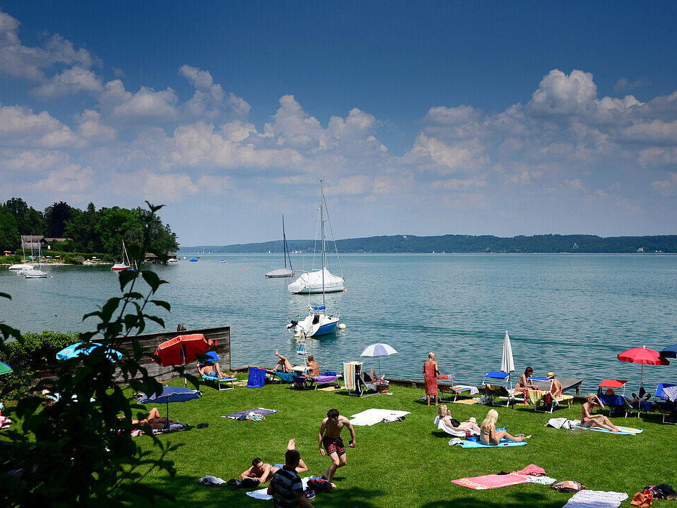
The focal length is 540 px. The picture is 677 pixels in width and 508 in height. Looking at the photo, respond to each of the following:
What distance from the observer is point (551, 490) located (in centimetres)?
1012

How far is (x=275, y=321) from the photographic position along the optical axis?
54.3m

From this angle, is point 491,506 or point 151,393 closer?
point 151,393

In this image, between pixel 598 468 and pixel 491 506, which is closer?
pixel 491 506

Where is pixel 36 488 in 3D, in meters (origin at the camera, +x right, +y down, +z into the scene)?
(-1.35, 1.05, 2.45)

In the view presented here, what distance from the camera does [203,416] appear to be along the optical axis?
51.7 feet

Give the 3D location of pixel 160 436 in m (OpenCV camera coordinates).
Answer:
(-4.47, 4.58, 13.66)

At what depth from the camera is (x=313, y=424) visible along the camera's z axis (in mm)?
15013

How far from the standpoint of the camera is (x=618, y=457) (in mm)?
12206

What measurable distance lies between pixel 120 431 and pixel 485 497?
8752 millimetres

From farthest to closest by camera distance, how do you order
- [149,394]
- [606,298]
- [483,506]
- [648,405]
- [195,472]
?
[606,298]
[648,405]
[195,472]
[483,506]
[149,394]

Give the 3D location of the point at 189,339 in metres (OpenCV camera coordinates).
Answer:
(-4.43, 2.57, 16.21)

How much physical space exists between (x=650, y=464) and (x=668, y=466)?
33 cm

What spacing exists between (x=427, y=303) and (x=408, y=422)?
57.5 metres

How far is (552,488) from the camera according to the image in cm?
1028

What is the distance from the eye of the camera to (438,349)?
3802 centimetres

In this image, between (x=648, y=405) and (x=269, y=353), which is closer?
(x=648, y=405)

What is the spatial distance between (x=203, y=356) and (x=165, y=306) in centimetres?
31

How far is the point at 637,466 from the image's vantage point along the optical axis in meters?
11.6

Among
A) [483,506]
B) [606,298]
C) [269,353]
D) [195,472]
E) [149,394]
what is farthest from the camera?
[606,298]

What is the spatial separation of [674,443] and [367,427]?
302 inches

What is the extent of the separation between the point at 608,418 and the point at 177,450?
12.1m

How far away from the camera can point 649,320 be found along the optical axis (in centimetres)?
5320
